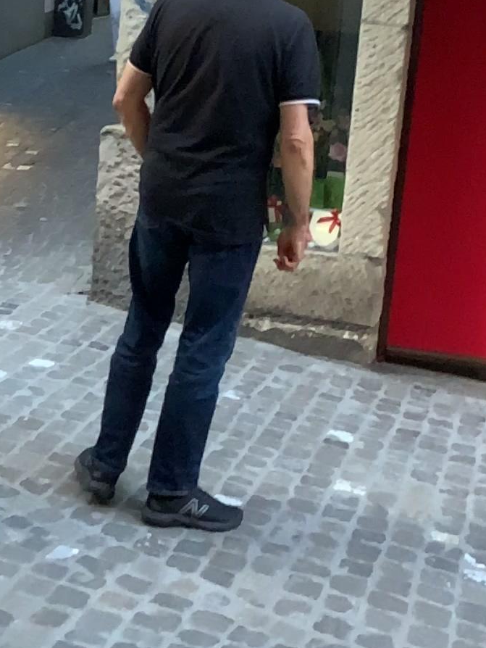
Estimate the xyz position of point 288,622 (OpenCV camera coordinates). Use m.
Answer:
(0.11, 0.72, 2.81)

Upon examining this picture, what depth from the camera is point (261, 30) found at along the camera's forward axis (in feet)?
9.43

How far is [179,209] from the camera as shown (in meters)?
3.08

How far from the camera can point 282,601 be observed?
2921mm

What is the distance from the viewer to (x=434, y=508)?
12.0 ft

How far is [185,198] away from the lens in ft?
10.0

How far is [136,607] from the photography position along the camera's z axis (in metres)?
2.77

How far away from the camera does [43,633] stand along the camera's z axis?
2.57 meters

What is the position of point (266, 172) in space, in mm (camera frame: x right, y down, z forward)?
(62, -400, 3010)

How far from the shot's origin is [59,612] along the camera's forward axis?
2678 mm

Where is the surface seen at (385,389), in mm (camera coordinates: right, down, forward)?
(595, 269, 4819)

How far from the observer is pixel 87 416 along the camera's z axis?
402 centimetres
